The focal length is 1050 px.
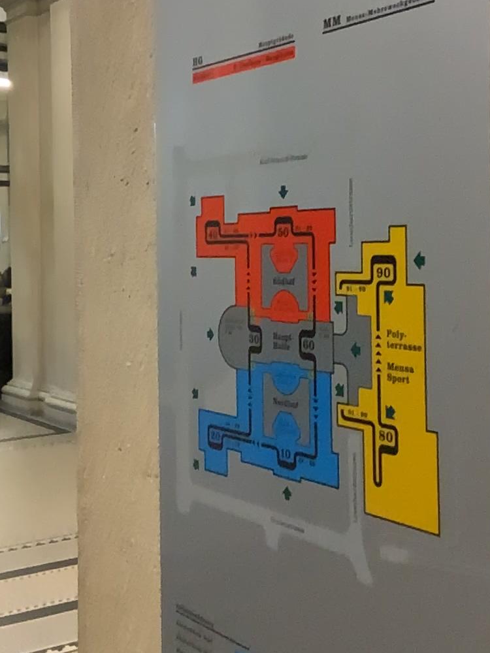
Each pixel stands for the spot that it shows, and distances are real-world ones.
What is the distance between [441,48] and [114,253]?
0.51 meters

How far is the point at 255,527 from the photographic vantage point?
89cm

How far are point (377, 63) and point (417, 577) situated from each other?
0.36m

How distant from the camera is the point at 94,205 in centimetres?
112

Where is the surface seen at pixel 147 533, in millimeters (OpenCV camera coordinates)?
(-97, 206, 1064)

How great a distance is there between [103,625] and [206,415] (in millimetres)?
350

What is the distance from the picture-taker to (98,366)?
44.5 inches

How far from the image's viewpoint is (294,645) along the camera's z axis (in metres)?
0.85

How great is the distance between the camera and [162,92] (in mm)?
970

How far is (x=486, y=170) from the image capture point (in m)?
0.66

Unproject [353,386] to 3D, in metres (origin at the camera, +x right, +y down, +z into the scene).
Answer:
(0.08, 0.04, 0.77)

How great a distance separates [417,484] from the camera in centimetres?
72

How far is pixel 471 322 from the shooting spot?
68 cm

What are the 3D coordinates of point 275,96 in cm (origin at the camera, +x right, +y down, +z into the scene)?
(2, -18, 83)

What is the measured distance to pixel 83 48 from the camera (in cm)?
112
